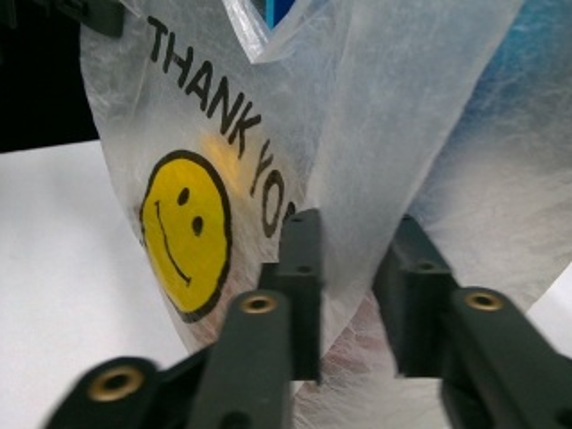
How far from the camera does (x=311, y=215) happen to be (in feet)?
0.359

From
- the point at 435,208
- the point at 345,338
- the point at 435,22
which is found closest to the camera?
the point at 435,22

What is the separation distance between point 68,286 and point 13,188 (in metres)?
0.143

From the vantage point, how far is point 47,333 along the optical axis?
0.280 meters

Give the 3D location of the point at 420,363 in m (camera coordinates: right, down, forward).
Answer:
(0.028, 0.031, 0.078)

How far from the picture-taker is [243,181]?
177 millimetres

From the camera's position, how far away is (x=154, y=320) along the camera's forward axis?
288 millimetres

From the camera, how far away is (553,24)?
0.243ft

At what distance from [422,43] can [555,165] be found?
42 millimetres

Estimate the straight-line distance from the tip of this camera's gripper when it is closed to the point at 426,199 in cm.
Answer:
2.5

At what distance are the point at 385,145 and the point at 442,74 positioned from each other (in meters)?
0.019

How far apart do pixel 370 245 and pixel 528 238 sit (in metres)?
0.041

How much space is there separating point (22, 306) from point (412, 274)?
12.32 inches

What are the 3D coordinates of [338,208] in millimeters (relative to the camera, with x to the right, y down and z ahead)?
(14, -2, 104)

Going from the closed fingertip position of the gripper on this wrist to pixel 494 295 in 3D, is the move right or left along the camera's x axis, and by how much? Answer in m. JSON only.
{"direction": "right", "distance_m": 0.020}

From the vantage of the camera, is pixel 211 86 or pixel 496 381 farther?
pixel 211 86

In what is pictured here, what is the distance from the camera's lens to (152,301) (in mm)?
300

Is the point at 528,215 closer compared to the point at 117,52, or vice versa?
the point at 528,215

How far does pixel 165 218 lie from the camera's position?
0.239 meters

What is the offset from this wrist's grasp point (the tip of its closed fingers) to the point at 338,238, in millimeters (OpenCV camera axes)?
(-3, 0, -6)

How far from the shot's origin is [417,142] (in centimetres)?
8.4

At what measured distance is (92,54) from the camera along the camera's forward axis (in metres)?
0.274

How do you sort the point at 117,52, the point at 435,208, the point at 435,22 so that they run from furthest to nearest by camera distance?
the point at 117,52
the point at 435,208
the point at 435,22

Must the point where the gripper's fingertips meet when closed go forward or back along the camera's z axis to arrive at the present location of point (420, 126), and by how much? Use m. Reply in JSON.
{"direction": "back", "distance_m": 0.029}

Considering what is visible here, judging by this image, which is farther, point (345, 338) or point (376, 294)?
point (345, 338)

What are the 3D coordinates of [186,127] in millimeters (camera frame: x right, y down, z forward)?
(-51, -45, 207)

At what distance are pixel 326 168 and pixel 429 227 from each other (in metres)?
0.033
